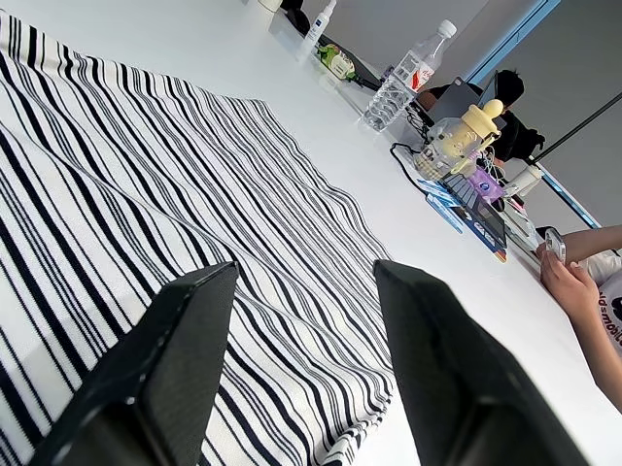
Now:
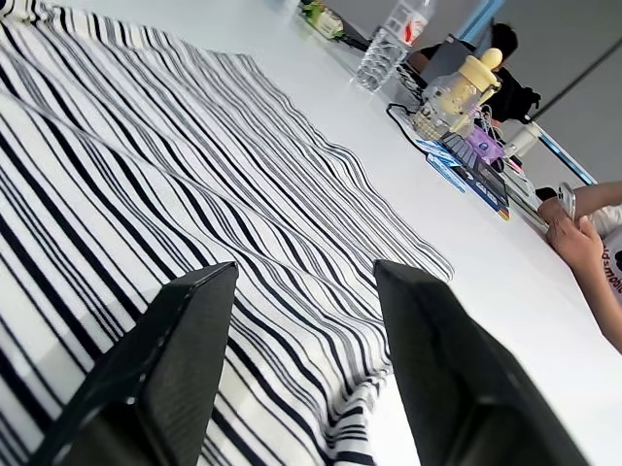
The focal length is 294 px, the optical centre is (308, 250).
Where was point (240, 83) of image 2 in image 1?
[252, 129]
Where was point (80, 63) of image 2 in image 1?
[106, 112]
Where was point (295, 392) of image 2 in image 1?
[279, 443]
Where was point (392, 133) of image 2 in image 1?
[393, 173]
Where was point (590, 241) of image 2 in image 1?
[584, 287]
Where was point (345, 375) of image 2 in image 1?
[328, 425]
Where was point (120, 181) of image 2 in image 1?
[132, 228]
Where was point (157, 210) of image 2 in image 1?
[164, 259]
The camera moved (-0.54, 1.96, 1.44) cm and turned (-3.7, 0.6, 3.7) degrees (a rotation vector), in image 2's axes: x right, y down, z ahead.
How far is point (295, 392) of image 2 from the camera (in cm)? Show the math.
In image 1: (279, 443)
Lens distortion: small
Without the rotation = (279, 443) rotated by (3.7, -0.6, -3.7) degrees = (289, 419)
Parallax in y = 419 - 392 = 27 px
Pixels from centre = 419 - 250 = 169 px
Depth = (focal length * move down - pixels from centre * move ahead) / parallax = (294 * 1.96 - 169 * 1.44) / 27 = (576.24 - 243.36) / 27 = 332.88 / 27 = 12.3 cm
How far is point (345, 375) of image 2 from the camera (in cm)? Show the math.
In image 1: (328, 425)
Lens distortion: small
Without the rotation = (328, 425) rotated by (3.7, -0.6, -3.7) degrees = (335, 399)
Parallax in y = 399 - 375 = 24 px
Pixels from centre = 399 - 250 = 149 px
Depth = (focal length * move down - pixels from centre * move ahead) / parallax = (294 * 1.96 - 149 * 1.44) / 24 = (576.24 - 214.56) / 24 = 361.68 / 24 = 15.1 cm
